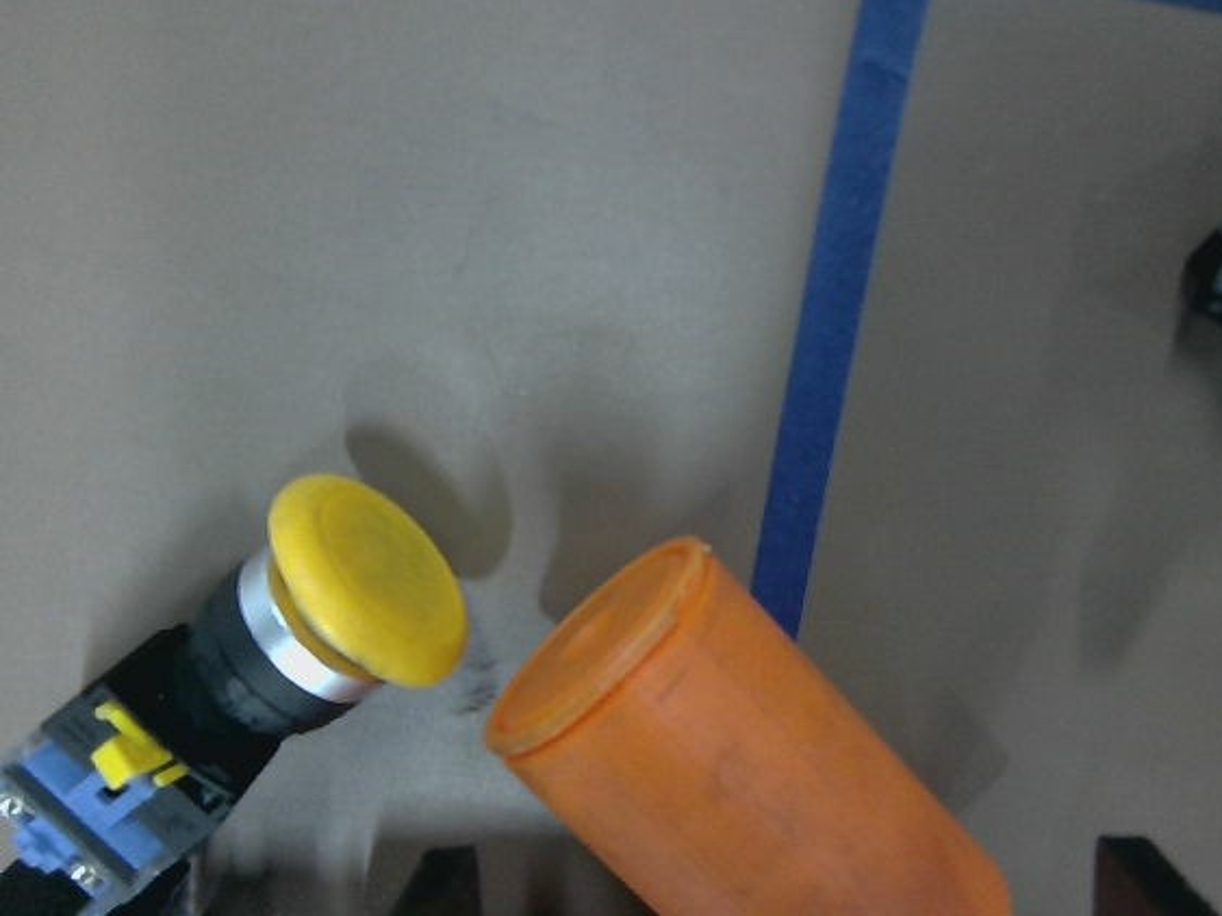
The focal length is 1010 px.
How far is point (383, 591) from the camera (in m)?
0.152
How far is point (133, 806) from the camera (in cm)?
15.2
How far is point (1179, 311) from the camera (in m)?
0.167
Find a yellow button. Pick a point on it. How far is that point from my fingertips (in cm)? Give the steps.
Where the fingertips would meet: at (778, 864), depth ≈ 16.0 cm
Yellow button: at (374, 587), depth ≈ 15.0 cm
Ahead = object depth - fingertip depth = 15.0 - 16.0 = -1.0 cm
Right of the fingertips ≈ -6.1 cm
Down from the fingertips ≈ -4.5 cm
Distance = √(ahead² + right² + down²) = √((-1.0)² + (-6.1)² + (-4.5)²) = 7.6 cm
